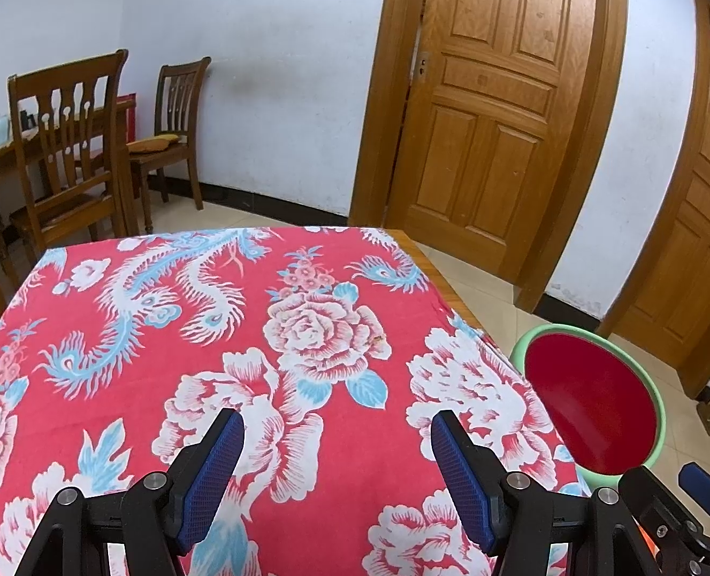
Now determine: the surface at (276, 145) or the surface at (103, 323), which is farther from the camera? It would be the surface at (276, 145).
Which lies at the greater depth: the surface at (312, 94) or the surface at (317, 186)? The farther one is the surface at (317, 186).
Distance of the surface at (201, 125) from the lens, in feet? Estimated at 5.3 ft.
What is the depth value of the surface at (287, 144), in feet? About 5.0 ft.
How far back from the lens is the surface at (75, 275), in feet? The depth is 1.0 ft.
